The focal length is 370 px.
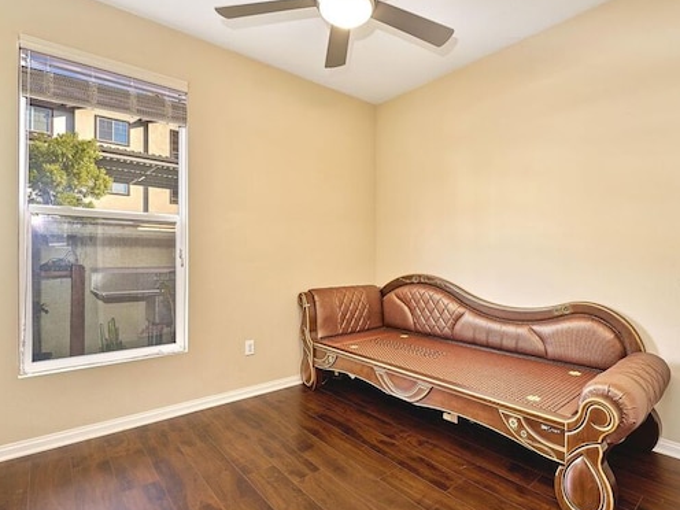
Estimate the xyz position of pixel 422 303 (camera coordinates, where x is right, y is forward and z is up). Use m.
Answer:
(0.80, 3.44, -0.47)

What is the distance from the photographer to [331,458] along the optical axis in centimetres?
220

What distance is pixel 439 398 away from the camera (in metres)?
2.22

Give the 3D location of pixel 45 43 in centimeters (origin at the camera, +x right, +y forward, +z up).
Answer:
(-178, 252, 129)

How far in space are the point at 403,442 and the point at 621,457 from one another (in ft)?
4.34

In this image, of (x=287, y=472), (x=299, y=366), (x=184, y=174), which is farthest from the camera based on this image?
(x=299, y=366)

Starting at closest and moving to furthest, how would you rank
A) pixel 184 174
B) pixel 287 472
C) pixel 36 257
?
1. pixel 287 472
2. pixel 36 257
3. pixel 184 174

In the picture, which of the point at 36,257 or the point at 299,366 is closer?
the point at 36,257

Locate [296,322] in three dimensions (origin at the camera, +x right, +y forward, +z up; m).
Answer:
(-0.39, 3.58, -0.65)

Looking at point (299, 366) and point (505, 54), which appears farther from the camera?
point (299, 366)

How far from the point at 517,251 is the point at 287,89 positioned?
8.24ft

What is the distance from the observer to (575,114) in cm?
253

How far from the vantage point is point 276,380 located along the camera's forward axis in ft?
11.2

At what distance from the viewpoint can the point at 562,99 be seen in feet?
8.51

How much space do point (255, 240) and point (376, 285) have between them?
4.73 ft

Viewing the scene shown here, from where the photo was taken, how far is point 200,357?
120 inches

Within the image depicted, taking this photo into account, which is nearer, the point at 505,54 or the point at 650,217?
the point at 650,217

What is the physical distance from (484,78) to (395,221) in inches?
62.0

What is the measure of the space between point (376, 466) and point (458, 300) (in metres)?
1.60

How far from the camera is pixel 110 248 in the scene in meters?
2.80

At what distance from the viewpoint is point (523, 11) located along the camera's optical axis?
250 cm

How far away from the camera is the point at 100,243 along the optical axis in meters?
2.76

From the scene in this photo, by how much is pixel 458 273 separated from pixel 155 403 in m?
2.64
